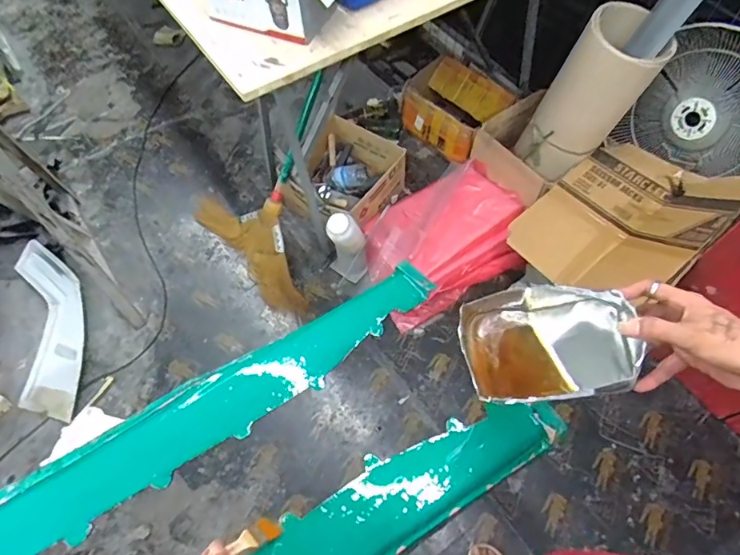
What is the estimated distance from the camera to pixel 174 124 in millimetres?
2056

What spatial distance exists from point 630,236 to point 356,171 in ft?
3.07

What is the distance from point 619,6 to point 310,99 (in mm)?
908

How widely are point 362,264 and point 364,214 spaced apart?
0.597ft

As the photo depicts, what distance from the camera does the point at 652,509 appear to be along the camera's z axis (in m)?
1.34

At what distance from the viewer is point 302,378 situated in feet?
2.50

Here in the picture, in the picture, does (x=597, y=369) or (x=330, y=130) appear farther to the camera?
(x=330, y=130)

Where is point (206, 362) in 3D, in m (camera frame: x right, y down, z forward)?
(-0.529, 0.275, 1.524)

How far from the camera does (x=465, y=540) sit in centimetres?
131.0

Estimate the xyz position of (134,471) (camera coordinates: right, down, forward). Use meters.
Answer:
(-0.329, 0.270, 0.658)

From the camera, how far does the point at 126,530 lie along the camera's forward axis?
1.28 meters

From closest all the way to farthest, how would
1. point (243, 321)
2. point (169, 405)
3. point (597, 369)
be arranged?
point (597, 369)
point (169, 405)
point (243, 321)

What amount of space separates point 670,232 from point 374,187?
3.094ft

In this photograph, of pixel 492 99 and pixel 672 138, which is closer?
pixel 672 138

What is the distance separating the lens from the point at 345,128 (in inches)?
70.96

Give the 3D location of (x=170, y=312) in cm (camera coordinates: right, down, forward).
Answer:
(-68.8, 12.0, 162.5)

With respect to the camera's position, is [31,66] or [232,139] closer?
[232,139]

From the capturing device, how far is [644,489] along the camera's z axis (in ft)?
4.48

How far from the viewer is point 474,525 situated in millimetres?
1320

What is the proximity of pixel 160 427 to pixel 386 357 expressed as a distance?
923mm

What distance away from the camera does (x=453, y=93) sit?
1.95 m

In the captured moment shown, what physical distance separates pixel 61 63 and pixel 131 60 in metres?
0.32

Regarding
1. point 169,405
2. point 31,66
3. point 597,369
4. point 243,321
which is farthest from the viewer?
point 31,66
